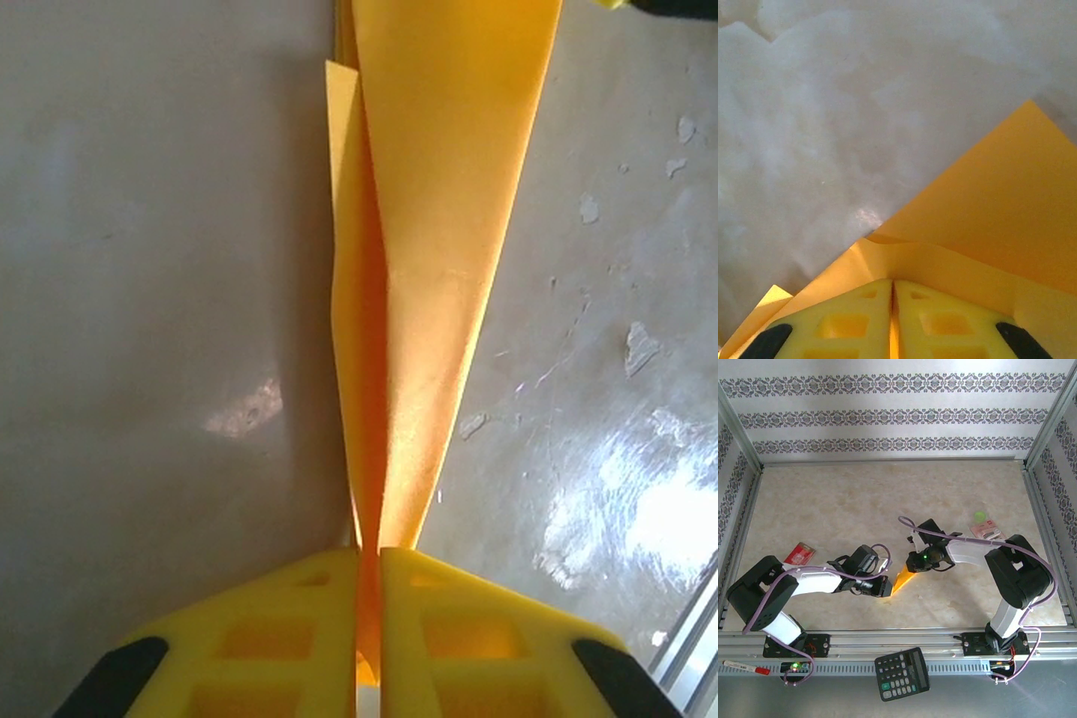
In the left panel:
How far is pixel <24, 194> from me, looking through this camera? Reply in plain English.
From where the picture was taken, pixel <24, 194> is about 6 cm away.

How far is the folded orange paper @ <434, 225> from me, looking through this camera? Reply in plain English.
From where the picture was taken, the folded orange paper @ <434, 225> is about 9 cm away.

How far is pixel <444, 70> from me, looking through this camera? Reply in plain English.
From where the picture was taken, pixel <444, 70> is about 9 cm away.

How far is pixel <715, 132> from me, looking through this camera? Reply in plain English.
From where the picture was taken, pixel <715, 132> is about 16 cm away.

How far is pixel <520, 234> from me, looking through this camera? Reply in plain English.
From where the picture was taken, pixel <520, 234> is about 12 cm away.

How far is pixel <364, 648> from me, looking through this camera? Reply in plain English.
From where the picture was taken, pixel <364, 648> is about 9 cm away.

